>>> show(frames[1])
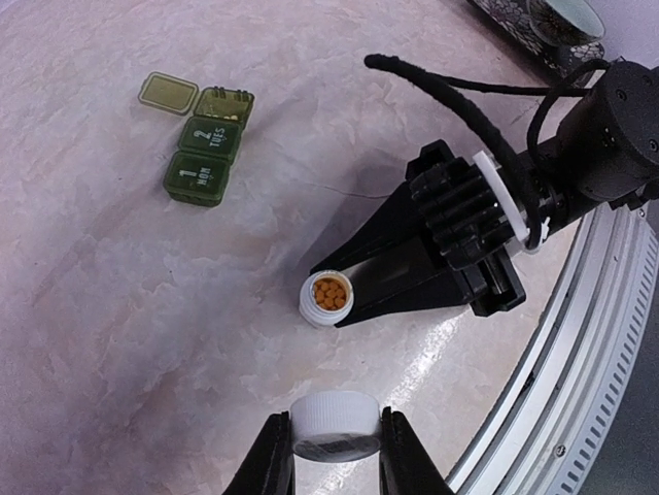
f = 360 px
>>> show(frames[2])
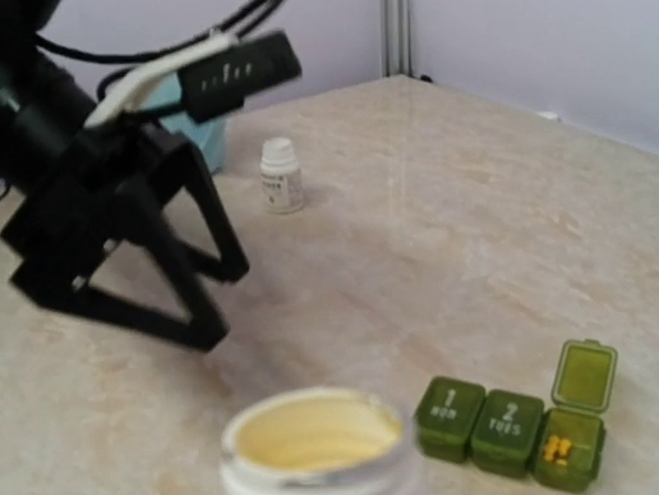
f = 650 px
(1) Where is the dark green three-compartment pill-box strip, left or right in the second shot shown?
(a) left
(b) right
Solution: (b) right
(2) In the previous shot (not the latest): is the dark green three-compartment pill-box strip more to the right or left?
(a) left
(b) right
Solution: (a) left
